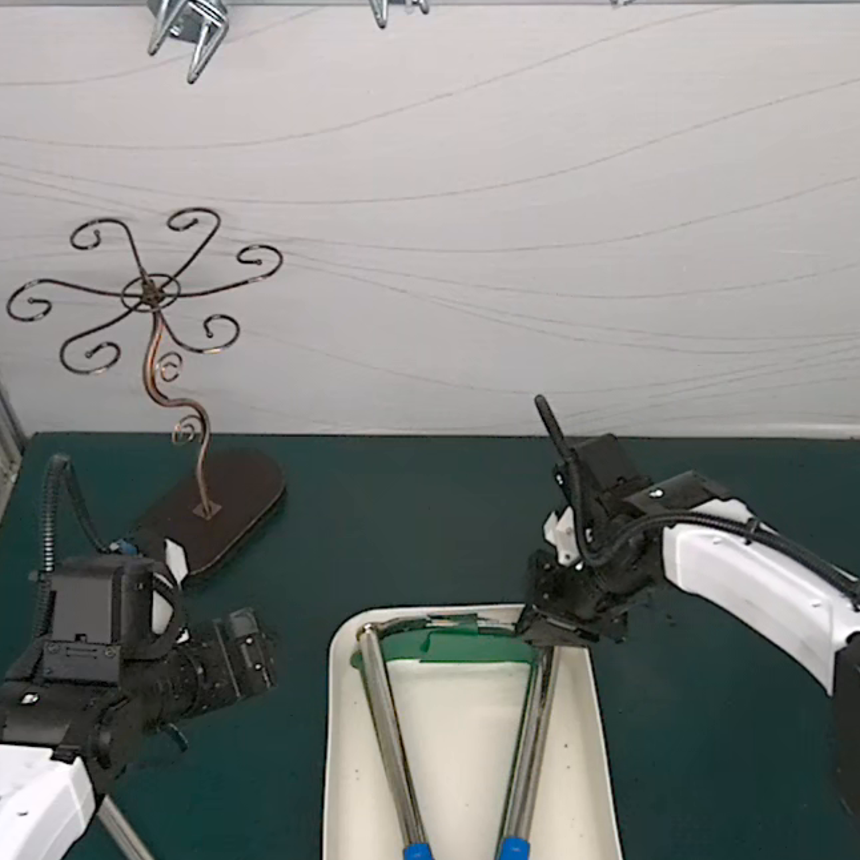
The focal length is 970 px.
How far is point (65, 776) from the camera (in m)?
0.535
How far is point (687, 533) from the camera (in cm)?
69.5
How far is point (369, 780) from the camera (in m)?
0.942
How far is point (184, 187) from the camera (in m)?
0.996
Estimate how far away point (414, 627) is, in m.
0.992
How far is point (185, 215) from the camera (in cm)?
99.6
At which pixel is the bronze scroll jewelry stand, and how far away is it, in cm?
(181, 272), 94.8 cm
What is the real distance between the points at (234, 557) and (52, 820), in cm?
60.6
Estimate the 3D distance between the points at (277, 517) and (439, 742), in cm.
36.1
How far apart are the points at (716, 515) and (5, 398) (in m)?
0.901
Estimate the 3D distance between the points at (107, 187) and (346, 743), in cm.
61.7
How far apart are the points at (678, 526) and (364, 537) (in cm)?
49.2
